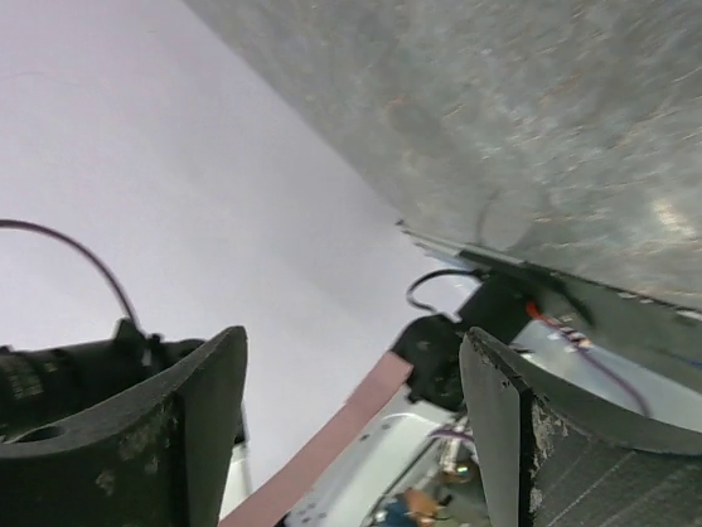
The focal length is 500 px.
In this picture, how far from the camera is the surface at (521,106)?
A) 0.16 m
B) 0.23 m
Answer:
B
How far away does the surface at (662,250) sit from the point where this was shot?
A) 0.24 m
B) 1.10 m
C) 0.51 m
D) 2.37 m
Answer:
A
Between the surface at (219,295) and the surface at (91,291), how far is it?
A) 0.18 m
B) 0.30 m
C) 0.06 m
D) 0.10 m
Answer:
A
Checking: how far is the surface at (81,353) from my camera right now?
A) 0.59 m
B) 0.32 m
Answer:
B
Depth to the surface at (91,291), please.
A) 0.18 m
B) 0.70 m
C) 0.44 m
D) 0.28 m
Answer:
B
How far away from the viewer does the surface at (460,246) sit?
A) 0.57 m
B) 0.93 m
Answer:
A
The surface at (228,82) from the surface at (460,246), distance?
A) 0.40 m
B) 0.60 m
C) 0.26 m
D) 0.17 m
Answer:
A
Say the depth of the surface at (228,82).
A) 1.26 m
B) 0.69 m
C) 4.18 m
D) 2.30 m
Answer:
B
